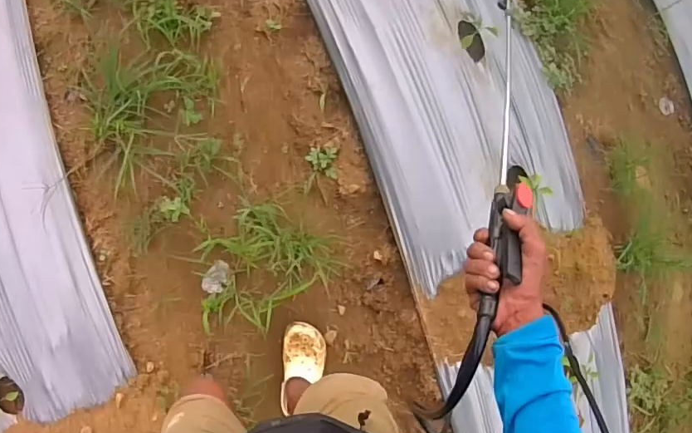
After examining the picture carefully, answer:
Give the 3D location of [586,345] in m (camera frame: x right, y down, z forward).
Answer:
(0.660, 0.315, 1.237)

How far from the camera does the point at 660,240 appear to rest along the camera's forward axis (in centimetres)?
160.6

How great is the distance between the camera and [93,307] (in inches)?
44.32

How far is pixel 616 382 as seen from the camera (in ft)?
4.413

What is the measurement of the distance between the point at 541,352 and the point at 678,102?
1.693 meters

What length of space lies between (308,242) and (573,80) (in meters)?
1.007

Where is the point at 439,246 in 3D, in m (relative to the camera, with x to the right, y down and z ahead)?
(0.233, 0.070, 1.251)

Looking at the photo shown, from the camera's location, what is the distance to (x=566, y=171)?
1354 mm

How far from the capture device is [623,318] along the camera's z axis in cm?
150.9

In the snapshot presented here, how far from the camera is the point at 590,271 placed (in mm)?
1301

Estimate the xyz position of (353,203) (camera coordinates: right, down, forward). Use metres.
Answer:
(0.020, -0.034, 1.341)

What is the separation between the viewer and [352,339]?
134.7 cm

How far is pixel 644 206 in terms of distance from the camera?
156.3cm

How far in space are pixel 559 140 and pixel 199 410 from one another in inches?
46.66

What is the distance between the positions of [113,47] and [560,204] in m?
1.269

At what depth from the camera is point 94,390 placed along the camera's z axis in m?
1.089
